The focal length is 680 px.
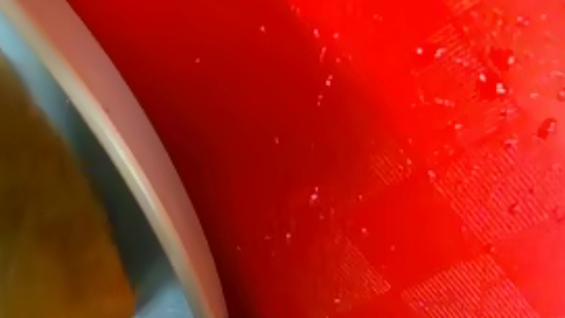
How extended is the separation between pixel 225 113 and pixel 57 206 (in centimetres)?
2.2

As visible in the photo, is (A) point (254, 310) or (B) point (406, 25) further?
(A) point (254, 310)

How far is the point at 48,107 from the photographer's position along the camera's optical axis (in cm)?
7.6

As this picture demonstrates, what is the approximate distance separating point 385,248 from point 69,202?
3.8cm

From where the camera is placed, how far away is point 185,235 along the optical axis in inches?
3.09

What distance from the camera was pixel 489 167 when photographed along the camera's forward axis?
0.076 meters

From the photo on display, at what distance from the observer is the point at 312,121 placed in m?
0.077

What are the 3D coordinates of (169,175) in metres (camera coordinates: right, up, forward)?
(-0.013, -0.002, 0.079)

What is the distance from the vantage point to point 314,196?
8.2 cm

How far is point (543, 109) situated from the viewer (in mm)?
71

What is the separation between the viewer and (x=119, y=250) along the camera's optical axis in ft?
0.272

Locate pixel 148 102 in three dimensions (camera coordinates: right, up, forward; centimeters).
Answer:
(-1.6, 0.7, 7.8)

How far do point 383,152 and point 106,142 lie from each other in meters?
0.031

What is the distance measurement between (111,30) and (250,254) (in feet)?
0.109

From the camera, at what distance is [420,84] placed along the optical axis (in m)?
0.073

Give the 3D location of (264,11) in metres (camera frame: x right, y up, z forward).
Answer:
(-0.002, 0.016, 0.072)

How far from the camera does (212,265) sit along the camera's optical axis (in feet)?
0.277
